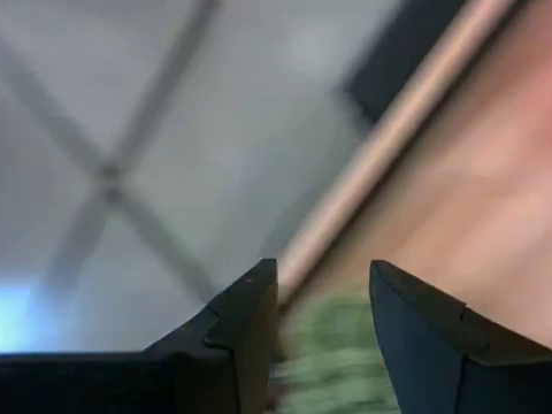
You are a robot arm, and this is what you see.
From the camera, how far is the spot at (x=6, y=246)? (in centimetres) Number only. 223
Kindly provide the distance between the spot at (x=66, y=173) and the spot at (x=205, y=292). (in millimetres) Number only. 1019
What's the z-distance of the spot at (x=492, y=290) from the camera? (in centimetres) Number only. 34
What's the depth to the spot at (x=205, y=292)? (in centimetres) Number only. 155
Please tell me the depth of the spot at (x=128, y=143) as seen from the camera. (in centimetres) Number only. 172
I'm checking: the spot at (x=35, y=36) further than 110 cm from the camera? Yes
